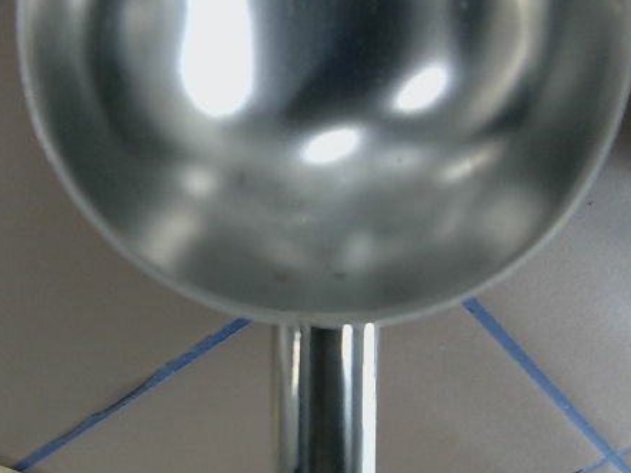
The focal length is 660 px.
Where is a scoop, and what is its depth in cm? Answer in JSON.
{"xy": [326, 55], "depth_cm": 11.8}
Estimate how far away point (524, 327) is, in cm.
48.3
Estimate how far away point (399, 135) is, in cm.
11.8
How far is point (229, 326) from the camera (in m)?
0.436
